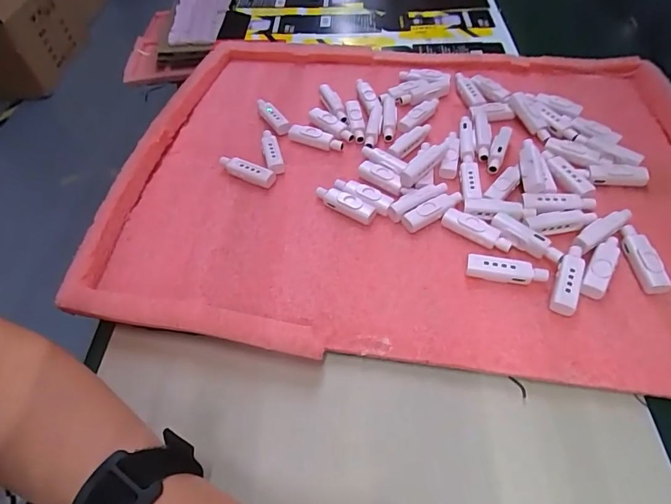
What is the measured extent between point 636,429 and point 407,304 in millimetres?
157

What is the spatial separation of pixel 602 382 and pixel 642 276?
86 mm

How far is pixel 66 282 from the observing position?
308mm

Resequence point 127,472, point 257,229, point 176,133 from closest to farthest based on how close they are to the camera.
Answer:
point 127,472 → point 257,229 → point 176,133

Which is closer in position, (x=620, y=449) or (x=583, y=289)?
(x=620, y=449)

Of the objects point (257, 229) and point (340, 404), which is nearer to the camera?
point (340, 404)

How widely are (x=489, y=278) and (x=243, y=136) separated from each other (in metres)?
0.270

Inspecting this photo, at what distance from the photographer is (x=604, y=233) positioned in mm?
316

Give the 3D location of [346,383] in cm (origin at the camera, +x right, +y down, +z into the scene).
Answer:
(0.8, 9.0, 28.3)

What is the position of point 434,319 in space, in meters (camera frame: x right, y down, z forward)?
(0.070, 0.047, 0.293)

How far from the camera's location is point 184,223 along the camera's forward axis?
35.7cm

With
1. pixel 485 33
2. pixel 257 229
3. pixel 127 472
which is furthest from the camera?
pixel 485 33

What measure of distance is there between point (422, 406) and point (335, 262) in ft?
0.397

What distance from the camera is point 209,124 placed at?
435 mm

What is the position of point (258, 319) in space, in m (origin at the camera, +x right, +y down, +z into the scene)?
(-0.053, 0.046, 0.284)

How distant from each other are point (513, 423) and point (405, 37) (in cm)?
51.1

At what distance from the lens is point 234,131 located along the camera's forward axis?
0.424 metres

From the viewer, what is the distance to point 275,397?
0.912 ft

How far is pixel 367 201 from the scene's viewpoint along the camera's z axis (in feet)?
1.144

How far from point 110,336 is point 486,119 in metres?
0.385

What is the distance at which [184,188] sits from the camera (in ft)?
1.262

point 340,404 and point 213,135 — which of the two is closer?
point 340,404

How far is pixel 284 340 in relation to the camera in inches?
10.79
